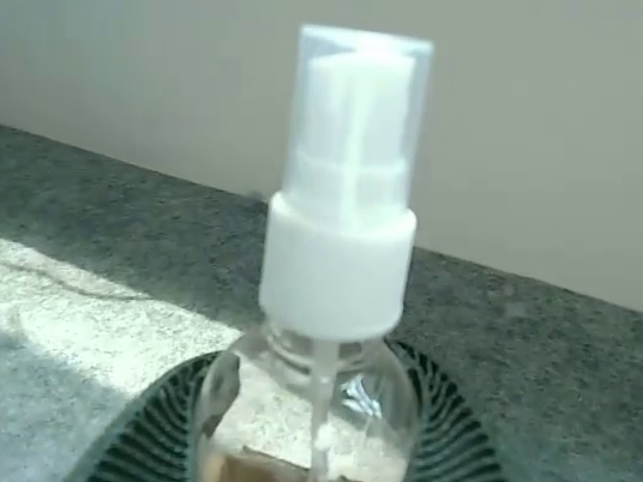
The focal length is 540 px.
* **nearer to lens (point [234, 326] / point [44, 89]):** point [234, 326]
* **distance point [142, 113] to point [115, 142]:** 0.03 m
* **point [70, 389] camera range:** 0.20 m
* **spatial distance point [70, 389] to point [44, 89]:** 0.24 m
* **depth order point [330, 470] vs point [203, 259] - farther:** point [203, 259]
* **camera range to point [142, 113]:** 0.34 m
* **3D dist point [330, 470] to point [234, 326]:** 0.16 m
